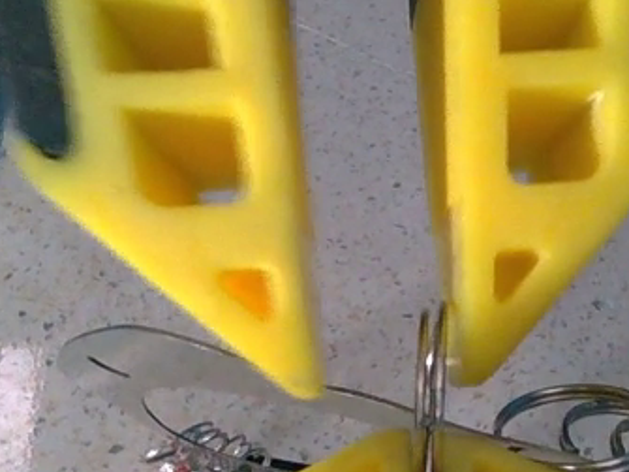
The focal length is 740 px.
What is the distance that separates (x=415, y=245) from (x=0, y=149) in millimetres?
207

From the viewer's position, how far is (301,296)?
0.08m

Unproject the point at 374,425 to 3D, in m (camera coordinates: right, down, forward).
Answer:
(0.026, 0.079, 0.310)

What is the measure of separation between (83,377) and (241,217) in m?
0.27

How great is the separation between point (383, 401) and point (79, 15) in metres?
0.26

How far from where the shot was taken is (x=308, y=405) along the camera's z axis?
0.31 metres

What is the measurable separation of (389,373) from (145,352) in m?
0.10

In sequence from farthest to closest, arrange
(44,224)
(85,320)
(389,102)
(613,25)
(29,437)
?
(389,102) → (44,224) → (85,320) → (29,437) → (613,25)

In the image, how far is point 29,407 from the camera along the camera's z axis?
0.31m

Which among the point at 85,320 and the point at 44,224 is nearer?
the point at 85,320

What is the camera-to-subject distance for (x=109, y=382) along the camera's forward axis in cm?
31.8

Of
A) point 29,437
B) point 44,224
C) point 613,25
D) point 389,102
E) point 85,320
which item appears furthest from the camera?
point 389,102

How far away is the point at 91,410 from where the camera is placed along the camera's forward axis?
312 mm

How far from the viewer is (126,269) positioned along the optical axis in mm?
346

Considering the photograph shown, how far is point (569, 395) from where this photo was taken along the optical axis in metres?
0.30

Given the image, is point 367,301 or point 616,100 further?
point 367,301

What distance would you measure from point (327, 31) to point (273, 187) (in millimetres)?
380

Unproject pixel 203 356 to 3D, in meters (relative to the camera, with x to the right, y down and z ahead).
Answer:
(-0.046, 0.051, 0.324)

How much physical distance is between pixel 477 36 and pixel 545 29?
0.01 meters

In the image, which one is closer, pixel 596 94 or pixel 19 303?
pixel 596 94

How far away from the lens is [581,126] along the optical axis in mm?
75

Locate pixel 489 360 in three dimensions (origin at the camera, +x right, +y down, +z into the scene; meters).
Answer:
(0.019, 0.013, 0.078)

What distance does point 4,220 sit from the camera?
1.175 ft
